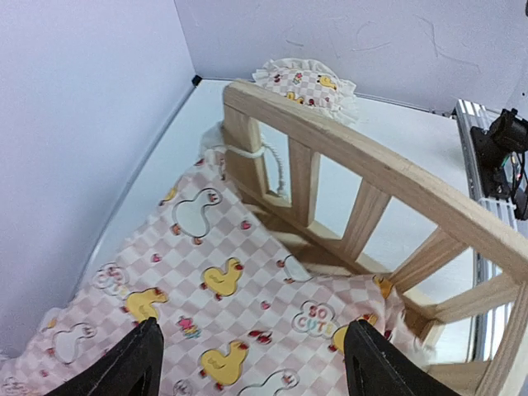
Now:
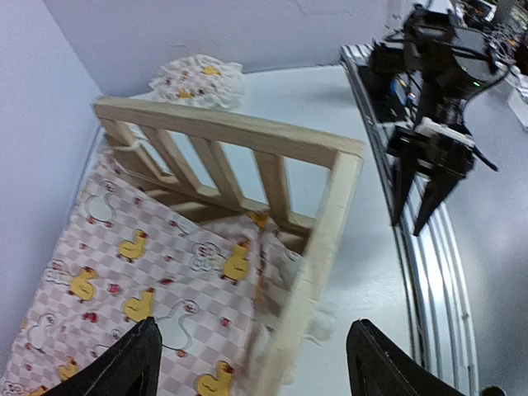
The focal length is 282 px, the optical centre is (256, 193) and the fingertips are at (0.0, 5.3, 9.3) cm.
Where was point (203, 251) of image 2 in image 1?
[315, 311]
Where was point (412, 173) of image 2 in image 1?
out of view
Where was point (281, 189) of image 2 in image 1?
[435, 270]
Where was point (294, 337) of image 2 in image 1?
out of view
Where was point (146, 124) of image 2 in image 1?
[303, 141]
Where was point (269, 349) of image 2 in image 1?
out of view
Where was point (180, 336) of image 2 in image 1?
out of view
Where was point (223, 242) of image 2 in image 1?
[344, 308]
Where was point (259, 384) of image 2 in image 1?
out of view
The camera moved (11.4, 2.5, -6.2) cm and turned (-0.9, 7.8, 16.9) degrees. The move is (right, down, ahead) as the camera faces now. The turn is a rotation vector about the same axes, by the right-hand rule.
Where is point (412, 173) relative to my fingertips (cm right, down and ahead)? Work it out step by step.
Match in image 1: out of view, so can't triangulate
Depth ≈ 26.6 cm
Right of the camera ≈ 16.6 cm
Down from the camera ≈ -2.1 cm
Offset = (right, down, depth) - fingertips = (16.6, -2.1, 26.6) - (0.0, 5.3, 9.3) = (16.6, -7.4, 17.3) cm
Would the fingertips close on that exact spot? no
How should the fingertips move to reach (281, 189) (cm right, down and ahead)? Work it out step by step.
Match in image 1: (435, 270)
Lens distortion: too large to triangulate
Depth ≈ 30.4 cm
Right of the camera = (x - centre x) × depth / focal length = (281 - 256) × 30.4 / 282 = 2.7 cm
Down from the camera = (y - centre y) × depth / focal length = (189 - 193) × 30.4 / 282 = -0.4 cm
Offset = (right, down, depth) - fingertips = (2.7, -0.4, 30.4) - (0.0, 5.3, 9.3) = (2.7, -5.7, 21.1) cm
Would the fingertips close on that exact spot? no
